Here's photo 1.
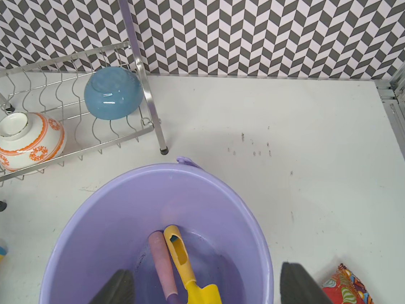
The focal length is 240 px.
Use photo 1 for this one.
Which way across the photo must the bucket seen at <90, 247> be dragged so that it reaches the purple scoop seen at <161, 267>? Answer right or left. right
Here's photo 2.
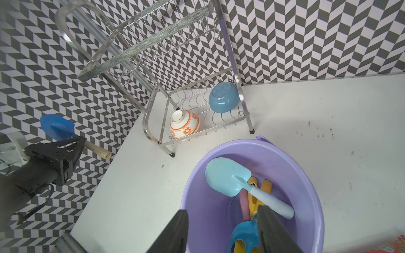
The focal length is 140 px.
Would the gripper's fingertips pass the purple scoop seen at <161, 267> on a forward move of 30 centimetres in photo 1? yes
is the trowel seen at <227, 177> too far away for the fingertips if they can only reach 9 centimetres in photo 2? yes
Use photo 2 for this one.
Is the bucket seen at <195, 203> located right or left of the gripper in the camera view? left
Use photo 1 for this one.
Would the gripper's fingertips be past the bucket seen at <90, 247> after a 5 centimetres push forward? no
